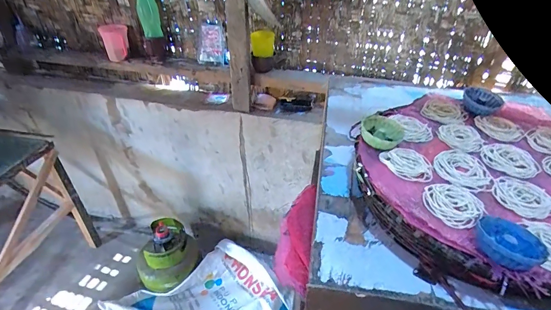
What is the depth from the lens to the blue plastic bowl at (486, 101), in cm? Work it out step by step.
Opposite edges: (462, 101), (504, 101)
Actual size across the view ≈ 7.0 cm
Size in the image = 504 - 462 = 42 px
Focal length ≈ 320 px
Depth = focal length × actual size / size in the image = 320 × 7.0 / 42 = 53.3 cm
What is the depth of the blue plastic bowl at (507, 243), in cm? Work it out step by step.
Opposite edges: (475, 225), (547, 259)
Actual size across the view ≈ 7.9 cm
Size in the image = √((547 - 475)² + (259 - 225)²) = 80 px
Depth = focal length × actual size / size in the image = 320 × 7.9 / 80 = 31.6 cm
